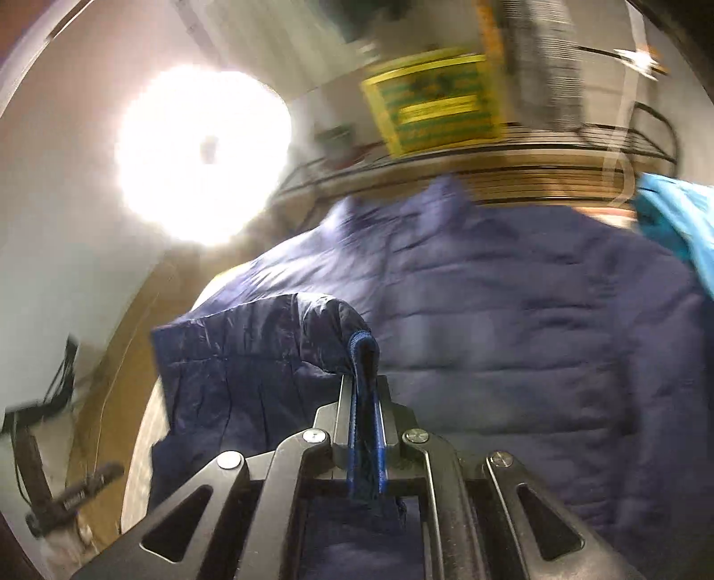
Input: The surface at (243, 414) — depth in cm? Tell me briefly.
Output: Roughly 20.4 cm.
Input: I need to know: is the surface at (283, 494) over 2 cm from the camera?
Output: yes
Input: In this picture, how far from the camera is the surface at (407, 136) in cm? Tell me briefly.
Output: Close to 66.3 cm.
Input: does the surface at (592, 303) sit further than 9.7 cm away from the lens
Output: yes
